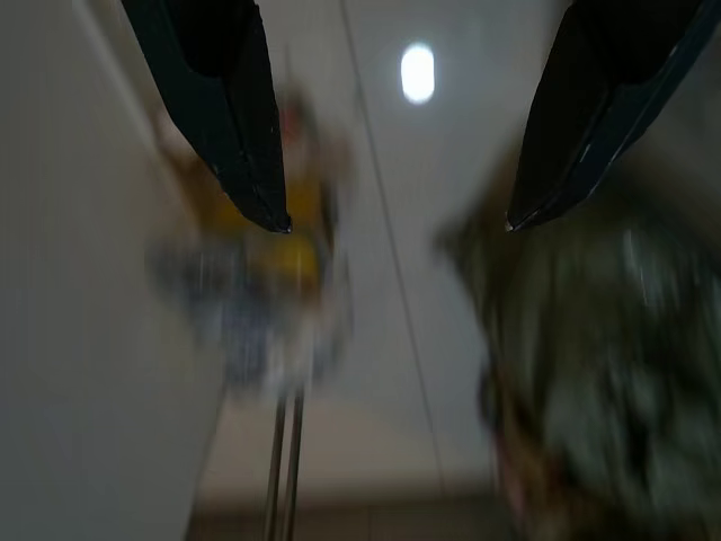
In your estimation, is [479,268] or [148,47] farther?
[479,268]

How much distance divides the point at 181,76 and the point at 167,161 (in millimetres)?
799

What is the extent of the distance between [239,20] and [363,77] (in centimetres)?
81.7

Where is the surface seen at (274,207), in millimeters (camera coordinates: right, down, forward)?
(-20, -17, 106)

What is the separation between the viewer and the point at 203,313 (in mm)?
662

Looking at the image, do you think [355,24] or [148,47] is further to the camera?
[355,24]

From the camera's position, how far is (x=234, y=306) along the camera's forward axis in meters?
0.65

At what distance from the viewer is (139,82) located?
2.409 feet

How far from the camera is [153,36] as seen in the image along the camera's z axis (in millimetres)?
64

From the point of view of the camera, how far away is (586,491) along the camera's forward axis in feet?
2.88

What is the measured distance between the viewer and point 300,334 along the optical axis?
67.1 centimetres

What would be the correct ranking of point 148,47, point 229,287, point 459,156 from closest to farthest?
point 148,47 → point 229,287 → point 459,156

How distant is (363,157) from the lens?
35.77 inches

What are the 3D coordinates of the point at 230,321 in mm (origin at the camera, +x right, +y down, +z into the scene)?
(-192, 62, 660)

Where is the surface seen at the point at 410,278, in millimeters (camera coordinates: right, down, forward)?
(123, -1, 1137)

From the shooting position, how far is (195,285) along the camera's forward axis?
0.65 m

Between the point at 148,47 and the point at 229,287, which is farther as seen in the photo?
the point at 229,287

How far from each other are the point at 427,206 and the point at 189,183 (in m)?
0.49

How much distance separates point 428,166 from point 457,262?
0.27m

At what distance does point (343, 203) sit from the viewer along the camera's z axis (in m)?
0.98

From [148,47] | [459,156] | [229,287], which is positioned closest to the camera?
[148,47]

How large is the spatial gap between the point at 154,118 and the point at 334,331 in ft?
1.56

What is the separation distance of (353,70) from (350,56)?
2.3cm
